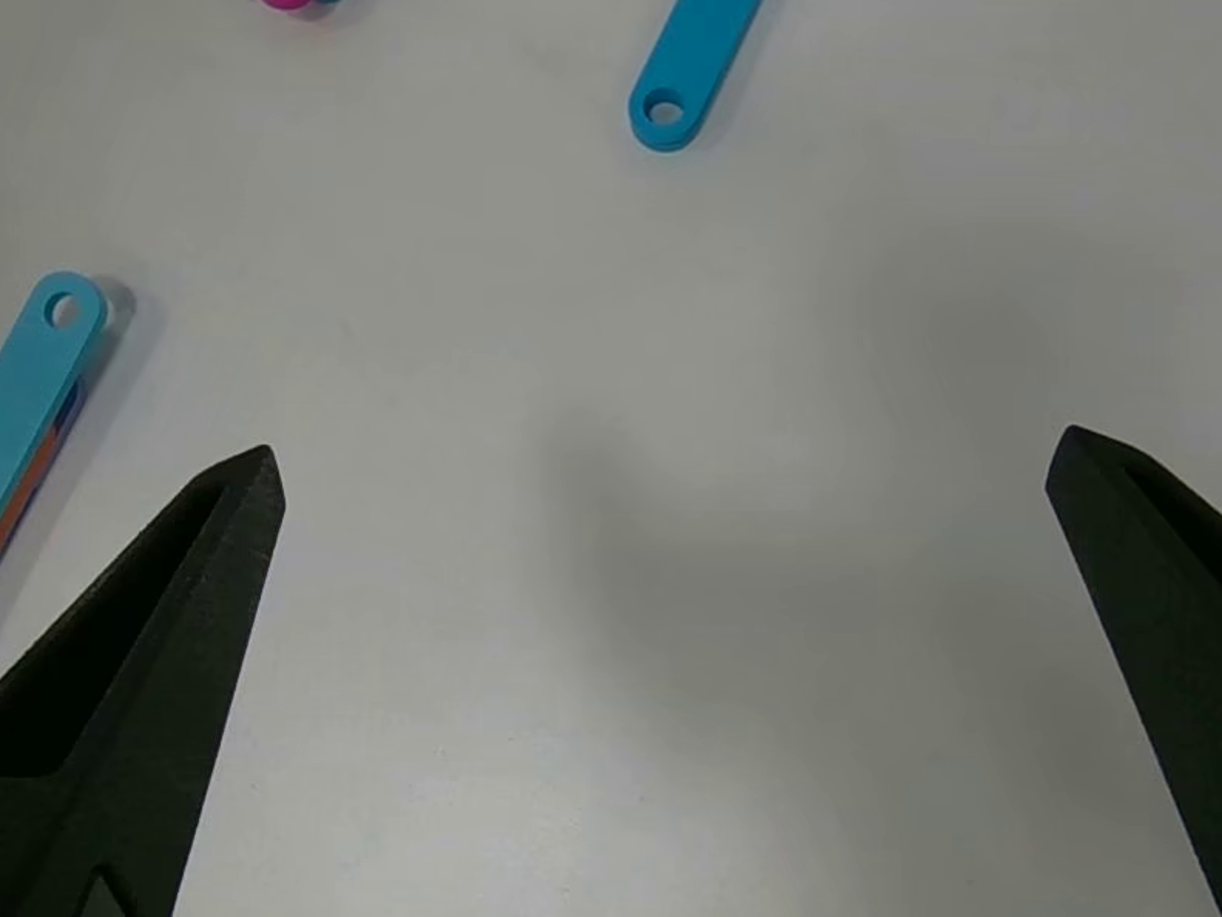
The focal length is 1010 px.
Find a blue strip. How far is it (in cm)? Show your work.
Position in the image: (729, 8)
Edges: (668, 20), (736, 53)
Apparent size = √((736 − 668)² + (53 − 20)²) = 76 px
Real size ≈ 1.9 cm
Distance from the camera = focal length × real size / apparent size = 1010 × 1.9 / 76 = 25.2 cm
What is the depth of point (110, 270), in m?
0.260
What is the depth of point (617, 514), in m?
0.235
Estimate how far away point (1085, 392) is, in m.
0.227
